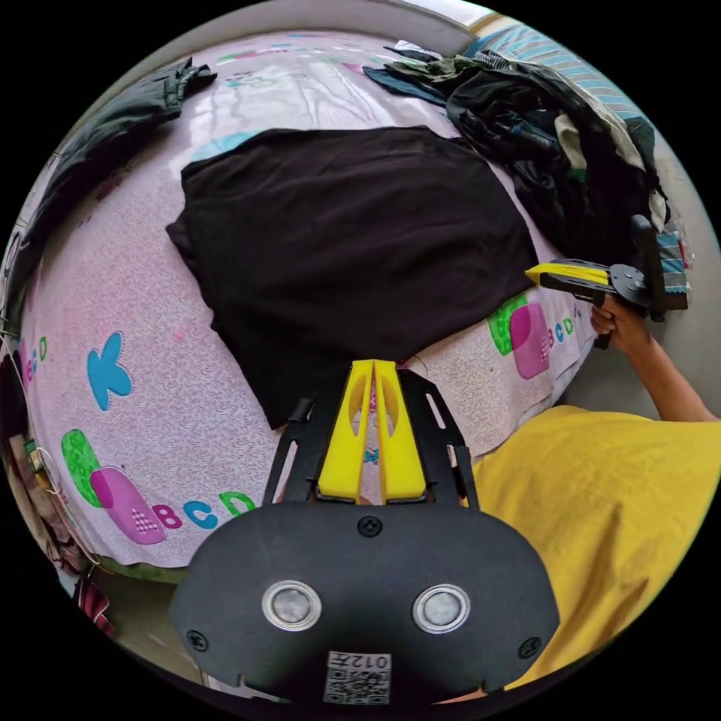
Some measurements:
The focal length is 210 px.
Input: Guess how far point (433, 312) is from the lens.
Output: Estimated at 0.272 m.
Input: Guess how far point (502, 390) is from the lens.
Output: Estimated at 0.315 m.
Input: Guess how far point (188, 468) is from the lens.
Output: Estimated at 0.203 m.
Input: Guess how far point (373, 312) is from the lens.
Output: Estimated at 0.251 m.
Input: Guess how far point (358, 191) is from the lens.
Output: Estimated at 0.227 m.
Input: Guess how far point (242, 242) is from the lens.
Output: Estimated at 0.195 m.
